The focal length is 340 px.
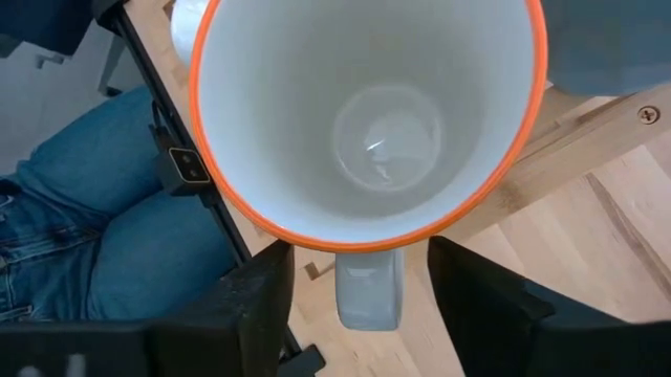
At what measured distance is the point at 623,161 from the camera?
0.992 feet

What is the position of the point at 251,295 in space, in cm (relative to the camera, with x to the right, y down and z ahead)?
(-1.6, 2.1, 6.7)

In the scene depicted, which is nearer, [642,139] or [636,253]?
[642,139]

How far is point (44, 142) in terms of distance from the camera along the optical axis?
566 millimetres

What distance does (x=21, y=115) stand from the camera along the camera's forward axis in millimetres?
1483

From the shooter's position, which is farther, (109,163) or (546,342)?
(109,163)

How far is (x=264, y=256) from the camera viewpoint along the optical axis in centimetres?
8.8

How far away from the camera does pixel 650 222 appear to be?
0.30 meters

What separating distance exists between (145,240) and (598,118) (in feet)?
1.93

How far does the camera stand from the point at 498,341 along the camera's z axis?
0.07 m

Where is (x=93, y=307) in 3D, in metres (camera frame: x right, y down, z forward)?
(-0.370, 0.182, 0.517)

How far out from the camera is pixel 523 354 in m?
0.06

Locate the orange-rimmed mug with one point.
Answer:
(367, 126)

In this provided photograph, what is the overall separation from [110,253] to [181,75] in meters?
0.33

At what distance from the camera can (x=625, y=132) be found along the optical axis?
0.522 ft

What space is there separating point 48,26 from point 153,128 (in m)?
0.70

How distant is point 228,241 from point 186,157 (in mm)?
106

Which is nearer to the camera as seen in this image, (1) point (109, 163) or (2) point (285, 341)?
(2) point (285, 341)
